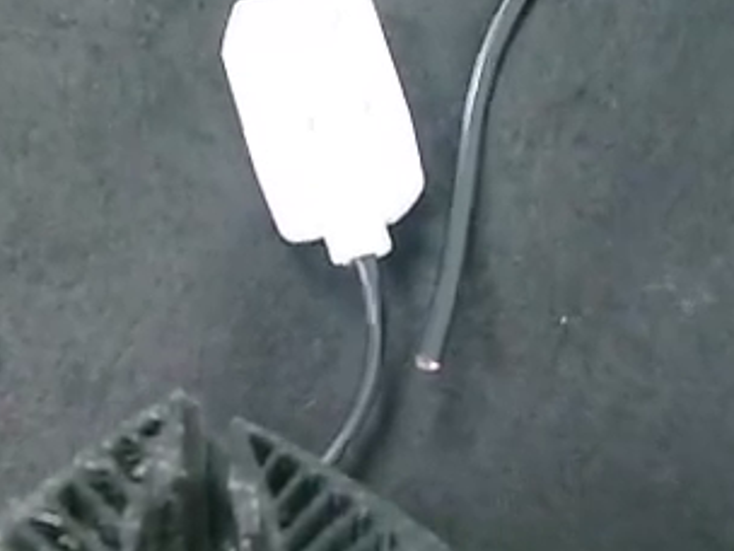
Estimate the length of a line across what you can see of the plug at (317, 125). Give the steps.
Actual size ≈ 3.1 cm
Edges: (246, 145), (405, 101)
Apparent size = √((405 - 246)² + (145 - 101)²) = 165 px
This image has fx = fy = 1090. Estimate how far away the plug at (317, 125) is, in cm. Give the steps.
Distance from the camera = focal length × actual size / apparent size = 1090 × 3.1 / 165 = 20.5 cm
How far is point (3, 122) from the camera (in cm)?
22.8
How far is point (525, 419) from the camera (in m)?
0.219
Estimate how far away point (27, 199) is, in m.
0.226
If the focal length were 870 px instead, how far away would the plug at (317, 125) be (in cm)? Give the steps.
Distance from the camera = focal length × actual size / apparent size = 870 × 3.1 / 165 = 16.3 cm
